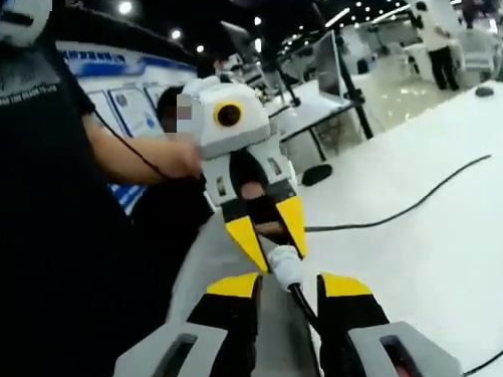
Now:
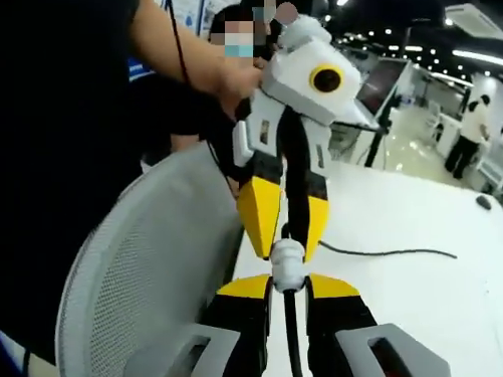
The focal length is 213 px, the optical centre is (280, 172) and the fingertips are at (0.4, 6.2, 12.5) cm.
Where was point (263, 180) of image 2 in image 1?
[234, 221]
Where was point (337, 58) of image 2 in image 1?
[224, 93]
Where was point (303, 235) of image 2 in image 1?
[290, 237]
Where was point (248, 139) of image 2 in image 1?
[213, 201]
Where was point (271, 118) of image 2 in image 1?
[222, 171]
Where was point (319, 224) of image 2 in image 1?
[297, 221]
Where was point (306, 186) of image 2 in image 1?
[273, 197]
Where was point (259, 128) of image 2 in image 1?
[216, 187]
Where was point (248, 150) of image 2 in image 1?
[217, 208]
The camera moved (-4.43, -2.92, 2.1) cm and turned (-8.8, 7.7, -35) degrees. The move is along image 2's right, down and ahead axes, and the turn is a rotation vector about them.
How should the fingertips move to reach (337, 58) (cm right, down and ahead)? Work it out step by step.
Match in image 1: (224, 93)
Lens distortion: too large to triangulate
Depth by eye ≈ 13.6 cm
Right of the camera ≈ 4.2 cm
Down from the camera ≈ -8.3 cm
Offset = (right, down, depth) − fingertips = (4.2, -8.3, 13.6) − (0.4, 6.2, 12.5) = (3.8, -14.5, 1.1) cm
Between the fingers? no
